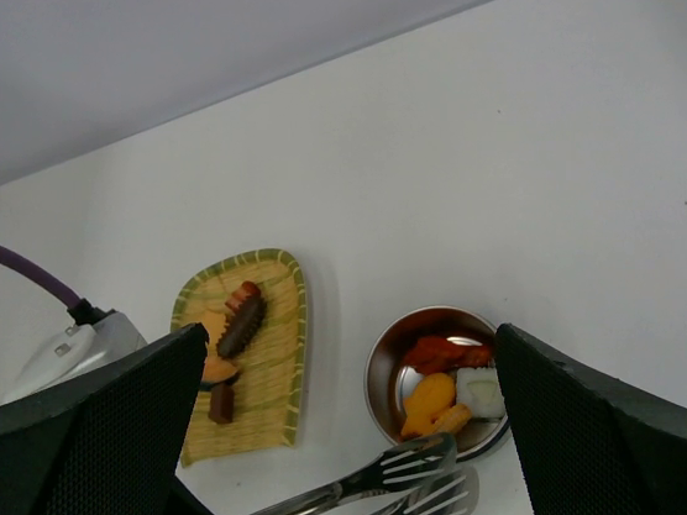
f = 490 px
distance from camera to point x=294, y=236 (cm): 57
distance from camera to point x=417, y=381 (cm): 42
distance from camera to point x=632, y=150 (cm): 44
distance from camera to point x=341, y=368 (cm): 47
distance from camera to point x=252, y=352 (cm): 51
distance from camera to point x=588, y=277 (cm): 41
